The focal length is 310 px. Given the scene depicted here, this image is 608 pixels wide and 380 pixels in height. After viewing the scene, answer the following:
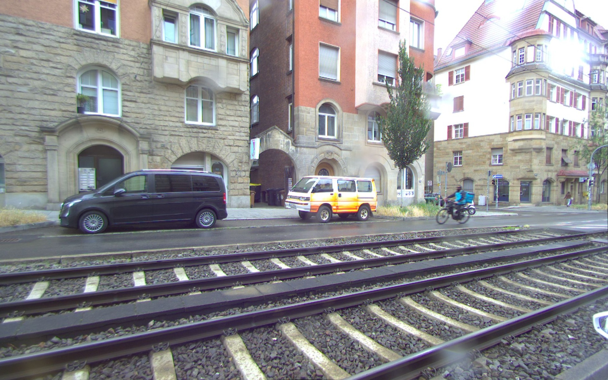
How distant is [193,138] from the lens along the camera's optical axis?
14797 millimetres

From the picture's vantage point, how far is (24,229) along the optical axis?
29.5 ft

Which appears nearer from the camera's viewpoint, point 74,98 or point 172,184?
point 172,184

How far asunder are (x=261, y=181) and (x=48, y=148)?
12.4 m

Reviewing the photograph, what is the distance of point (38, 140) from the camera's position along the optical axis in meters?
12.0

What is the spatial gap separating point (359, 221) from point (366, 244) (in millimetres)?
5814

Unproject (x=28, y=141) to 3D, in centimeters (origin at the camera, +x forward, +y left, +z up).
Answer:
(1181, 1054, 186)

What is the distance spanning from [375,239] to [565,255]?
4.61 metres

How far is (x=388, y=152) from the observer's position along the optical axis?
1729 centimetres

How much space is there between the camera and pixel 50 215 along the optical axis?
11.0 m

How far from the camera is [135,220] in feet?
31.4

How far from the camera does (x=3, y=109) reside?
11.4 m

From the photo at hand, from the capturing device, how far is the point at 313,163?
18339 mm

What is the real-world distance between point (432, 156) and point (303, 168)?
28936 millimetres

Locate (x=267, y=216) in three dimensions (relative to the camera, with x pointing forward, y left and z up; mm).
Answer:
(13926, 1723, -1031)

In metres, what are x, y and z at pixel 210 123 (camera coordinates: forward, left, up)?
(15.46, 4.74, 3.28)

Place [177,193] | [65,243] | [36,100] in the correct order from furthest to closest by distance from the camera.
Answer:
[36,100] → [177,193] → [65,243]

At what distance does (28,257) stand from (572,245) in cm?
1870

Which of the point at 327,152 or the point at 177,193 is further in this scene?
the point at 327,152

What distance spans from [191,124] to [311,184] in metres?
6.59

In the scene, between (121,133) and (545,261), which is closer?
(545,261)

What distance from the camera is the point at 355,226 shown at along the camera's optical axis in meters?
11.8

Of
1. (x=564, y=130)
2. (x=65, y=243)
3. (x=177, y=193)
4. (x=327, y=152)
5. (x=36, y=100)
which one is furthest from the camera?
(x=564, y=130)
